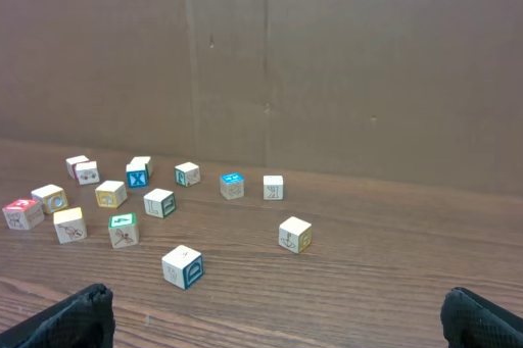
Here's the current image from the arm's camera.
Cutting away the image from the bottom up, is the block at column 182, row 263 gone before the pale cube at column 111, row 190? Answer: yes
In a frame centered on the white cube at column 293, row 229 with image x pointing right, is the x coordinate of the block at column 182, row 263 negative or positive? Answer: negative
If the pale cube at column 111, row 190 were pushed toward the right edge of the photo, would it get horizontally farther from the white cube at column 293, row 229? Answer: no
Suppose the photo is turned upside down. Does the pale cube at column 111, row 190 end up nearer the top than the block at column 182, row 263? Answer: no
